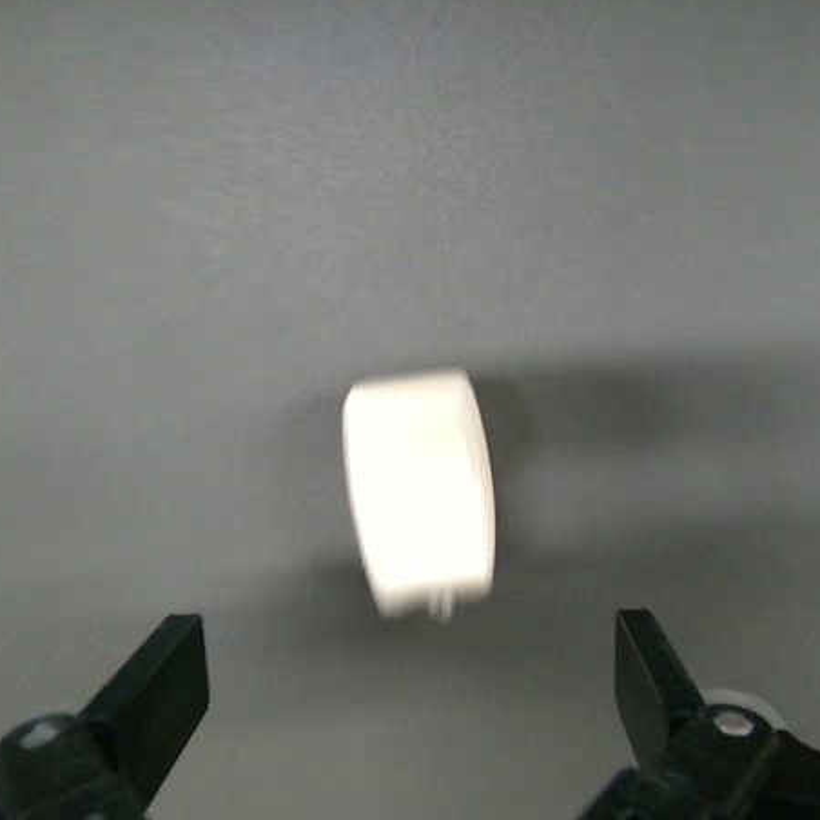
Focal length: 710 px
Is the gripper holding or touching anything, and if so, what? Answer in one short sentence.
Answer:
The gripper is not holding anything.
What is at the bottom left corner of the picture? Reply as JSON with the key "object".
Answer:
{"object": "black gripper finger"}
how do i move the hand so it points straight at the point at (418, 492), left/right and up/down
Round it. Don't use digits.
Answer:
right: zero centimetres, up: three centimetres
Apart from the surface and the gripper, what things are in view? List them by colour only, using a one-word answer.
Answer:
White
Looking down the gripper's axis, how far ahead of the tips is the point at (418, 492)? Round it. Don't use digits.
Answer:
two centimetres
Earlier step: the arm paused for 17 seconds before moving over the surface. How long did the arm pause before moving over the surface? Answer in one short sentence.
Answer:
The arm paused for 17 seconds.
